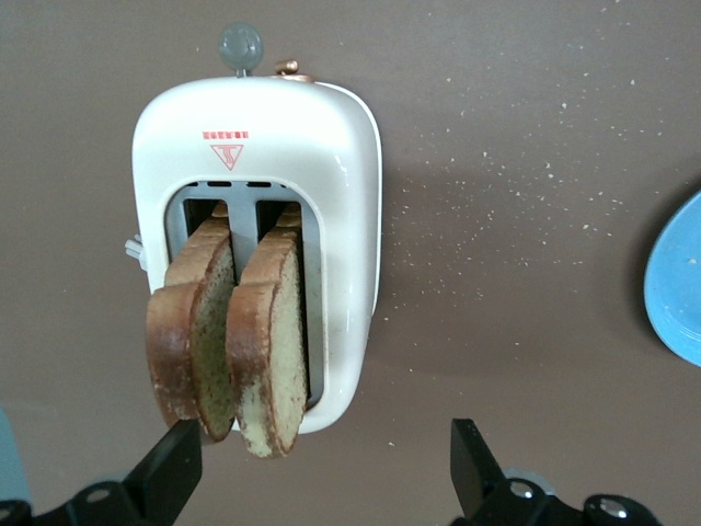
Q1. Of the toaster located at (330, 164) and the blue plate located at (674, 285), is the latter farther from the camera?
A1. Yes.

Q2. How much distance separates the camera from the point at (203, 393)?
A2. From the viewpoint of this photo, the point at (203, 393) is 20.0 cm away.

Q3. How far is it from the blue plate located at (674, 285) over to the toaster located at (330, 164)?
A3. A straight line from the blue plate located at (674, 285) to the toaster located at (330, 164) would be 33.7 cm long.

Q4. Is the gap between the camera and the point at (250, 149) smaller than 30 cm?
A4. Yes.

